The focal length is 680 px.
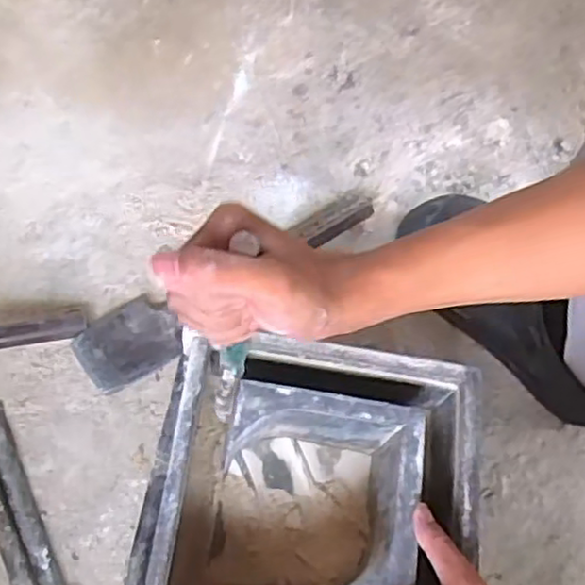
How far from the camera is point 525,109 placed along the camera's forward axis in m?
0.852

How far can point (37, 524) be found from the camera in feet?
1.871

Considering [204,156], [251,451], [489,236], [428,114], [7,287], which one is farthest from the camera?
[428,114]

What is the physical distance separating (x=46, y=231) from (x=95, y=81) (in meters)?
0.202

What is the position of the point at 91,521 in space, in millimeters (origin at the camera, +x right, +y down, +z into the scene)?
(-181, 205, 581)

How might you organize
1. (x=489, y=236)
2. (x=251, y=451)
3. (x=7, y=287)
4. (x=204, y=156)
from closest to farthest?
(x=489, y=236)
(x=251, y=451)
(x=7, y=287)
(x=204, y=156)

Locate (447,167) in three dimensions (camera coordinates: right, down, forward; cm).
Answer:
(17.3, -14.0, 80.1)

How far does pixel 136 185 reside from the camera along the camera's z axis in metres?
0.732

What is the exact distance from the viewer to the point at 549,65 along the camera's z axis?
35.14 inches

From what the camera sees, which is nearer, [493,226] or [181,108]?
[493,226]

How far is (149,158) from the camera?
0.745 m

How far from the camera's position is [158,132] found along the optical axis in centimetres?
76.8

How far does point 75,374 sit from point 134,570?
0.647 ft

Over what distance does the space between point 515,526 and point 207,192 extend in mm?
447

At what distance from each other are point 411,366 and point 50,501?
341mm

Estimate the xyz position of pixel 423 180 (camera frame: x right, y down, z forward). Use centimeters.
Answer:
(14.4, -12.4, 79.1)

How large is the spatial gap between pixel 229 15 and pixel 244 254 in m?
0.646

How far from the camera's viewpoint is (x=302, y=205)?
0.746m

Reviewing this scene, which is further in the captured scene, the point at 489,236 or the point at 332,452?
the point at 332,452

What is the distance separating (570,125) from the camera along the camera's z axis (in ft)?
2.776

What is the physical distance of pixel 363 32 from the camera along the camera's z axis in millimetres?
883

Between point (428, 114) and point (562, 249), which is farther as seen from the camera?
point (428, 114)

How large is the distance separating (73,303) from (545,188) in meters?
0.465
